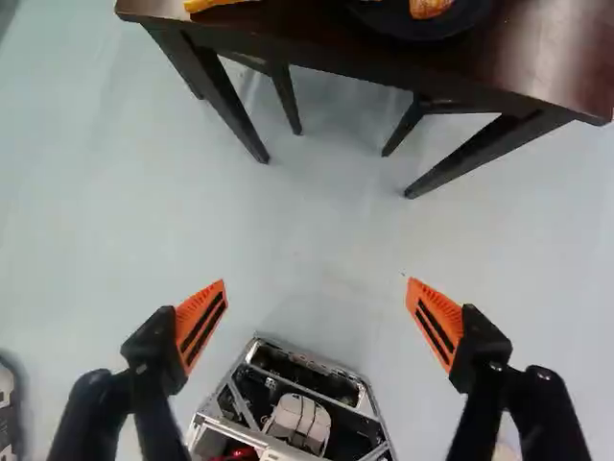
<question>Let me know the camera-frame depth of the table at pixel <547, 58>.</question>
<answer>0.331 m.</answer>
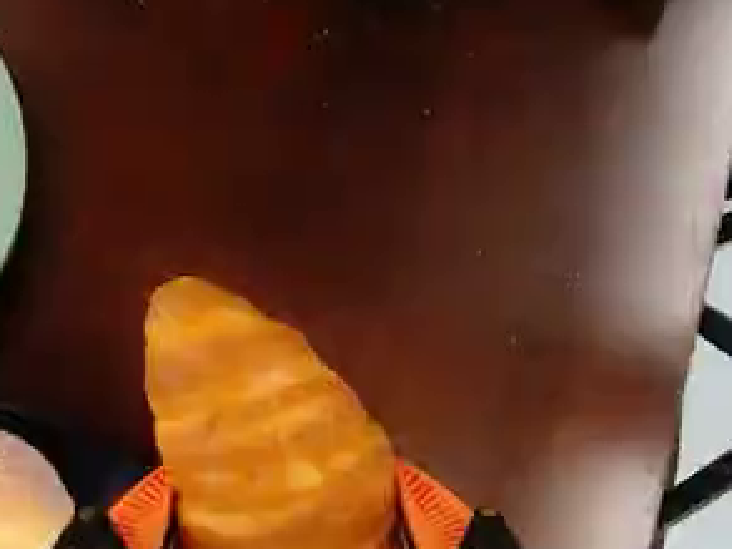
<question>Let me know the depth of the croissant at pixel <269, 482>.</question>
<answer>0.149 m.</answer>
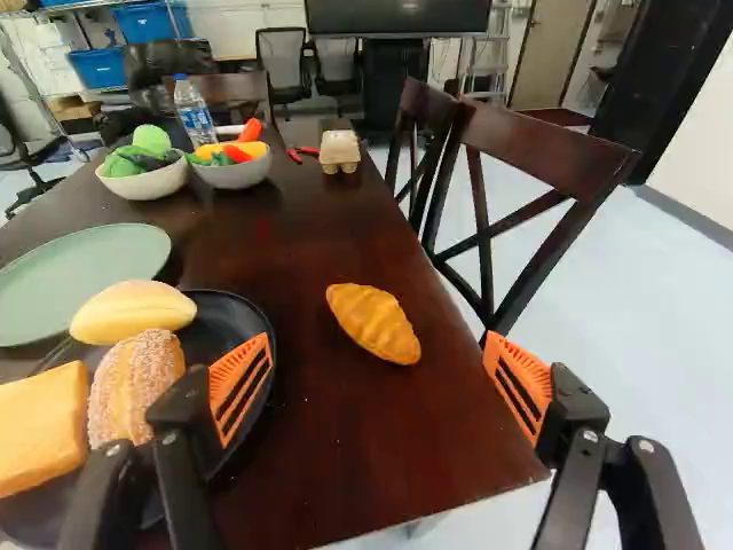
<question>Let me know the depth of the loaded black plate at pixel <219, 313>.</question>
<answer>0.338 m.</answer>
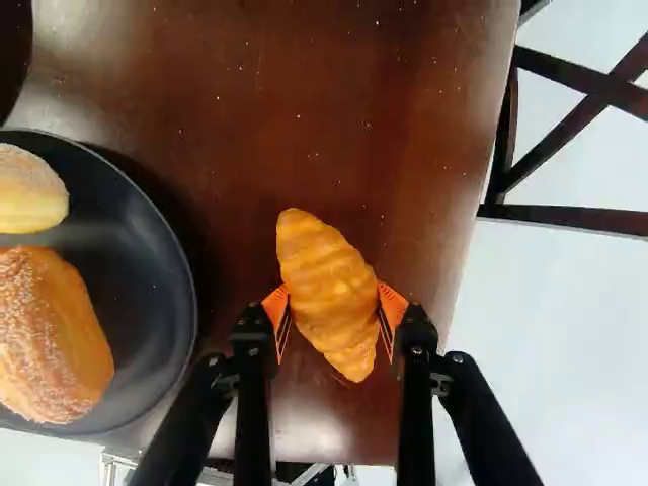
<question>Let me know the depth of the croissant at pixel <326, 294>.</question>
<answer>0.158 m.</answer>
